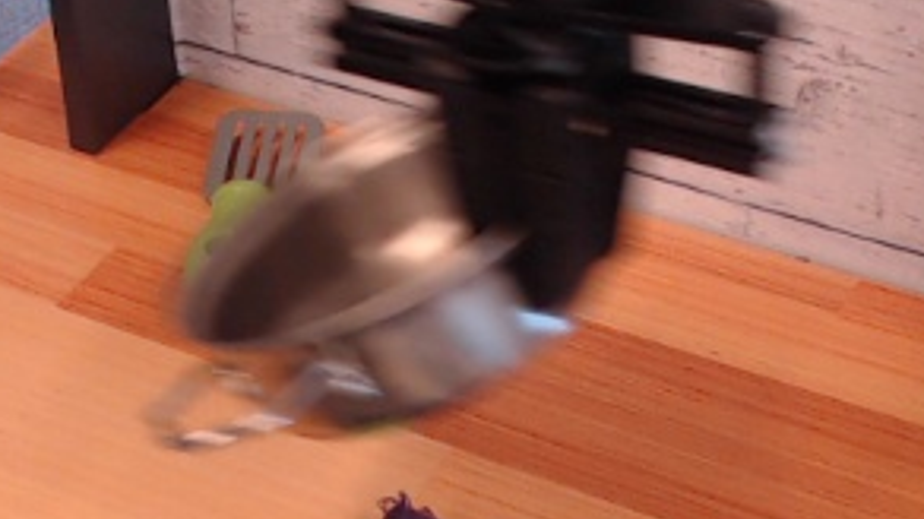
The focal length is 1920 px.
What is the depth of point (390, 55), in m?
0.388
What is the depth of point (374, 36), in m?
0.388
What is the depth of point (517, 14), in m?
0.354
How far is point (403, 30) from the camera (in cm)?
38.8
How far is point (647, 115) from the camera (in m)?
0.360
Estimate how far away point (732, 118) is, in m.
0.351
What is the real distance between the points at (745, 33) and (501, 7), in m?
0.046
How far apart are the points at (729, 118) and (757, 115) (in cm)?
0.5
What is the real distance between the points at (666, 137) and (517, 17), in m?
0.036
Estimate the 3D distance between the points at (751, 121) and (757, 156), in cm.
0.7
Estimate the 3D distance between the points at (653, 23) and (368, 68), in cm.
7.3
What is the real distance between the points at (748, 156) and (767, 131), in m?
0.006
